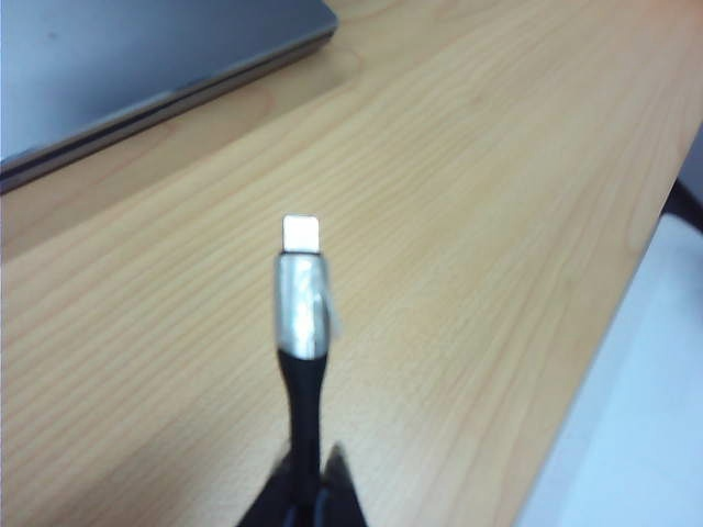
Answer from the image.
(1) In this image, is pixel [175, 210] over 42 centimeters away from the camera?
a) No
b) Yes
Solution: a)
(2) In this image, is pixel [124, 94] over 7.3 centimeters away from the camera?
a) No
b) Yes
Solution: b)
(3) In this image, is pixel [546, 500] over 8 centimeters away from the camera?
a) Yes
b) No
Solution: a)
